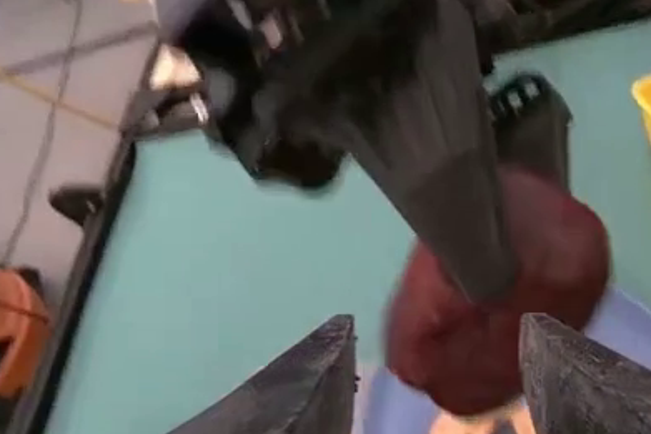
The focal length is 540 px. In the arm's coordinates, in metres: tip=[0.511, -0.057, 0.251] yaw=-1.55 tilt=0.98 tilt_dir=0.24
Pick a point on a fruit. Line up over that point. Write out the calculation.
Fruit: pixel (555, 260)
Spot straight below the gripper: (495, 409)
Offset right in the image ~ 0.023 m
Offset up in the image ~ 0.031 m
Image right, in the arm's axes = (cos(yaw), sin(yaw)) = (cos(-1.55), sin(-1.55)) = (0.021, -1.000)
Image up, in the arm's axes = (-sin(yaw), cos(yaw)) = (1.000, 0.021)
Move = offset right * image right + offset up * image up = 0.023 * (0.021, -1.000) + 0.031 * (1.000, 0.021) = (0.031, -0.022) m
Target = tip + move = (0.511, -0.057) + (0.031, -0.022) = (0.542, -0.079) m
Length of the move = sqrt(0.031**2 + (-0.022)**2) = 0.038 m
Lined up before moving (within 0.02 m)? 0.038 >= 0.02, so no
